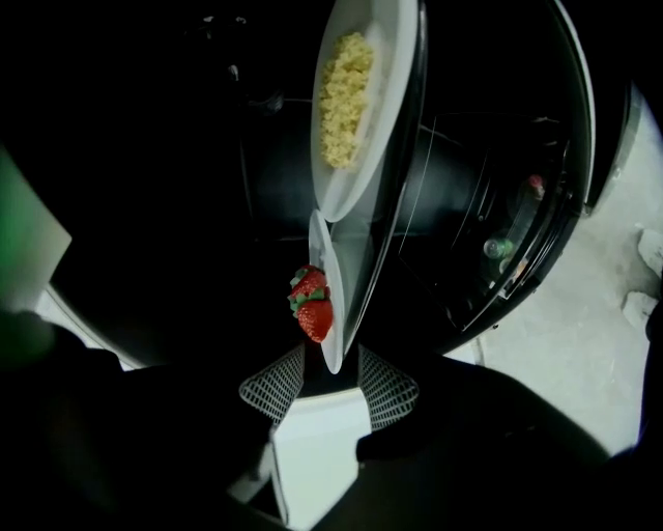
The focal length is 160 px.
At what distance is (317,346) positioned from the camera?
0.172m

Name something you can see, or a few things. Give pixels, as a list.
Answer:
- round white strawberry plate [335, 296]

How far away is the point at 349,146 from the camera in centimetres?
6.3

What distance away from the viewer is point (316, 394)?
142 millimetres

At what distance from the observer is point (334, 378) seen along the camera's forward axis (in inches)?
5.97

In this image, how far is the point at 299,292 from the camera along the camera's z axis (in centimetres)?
12.4

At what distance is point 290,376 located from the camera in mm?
83

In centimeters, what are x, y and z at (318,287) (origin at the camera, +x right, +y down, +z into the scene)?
(-1.0, 1.9, 12.3)

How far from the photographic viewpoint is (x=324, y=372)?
0.154m

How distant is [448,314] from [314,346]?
0.223m

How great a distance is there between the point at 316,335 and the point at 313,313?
19 millimetres

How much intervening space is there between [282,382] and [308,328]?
4.7cm

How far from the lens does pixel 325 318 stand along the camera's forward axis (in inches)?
4.72

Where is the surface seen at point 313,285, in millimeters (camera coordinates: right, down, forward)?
(-14, 17, 123)

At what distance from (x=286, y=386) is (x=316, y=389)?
91 millimetres
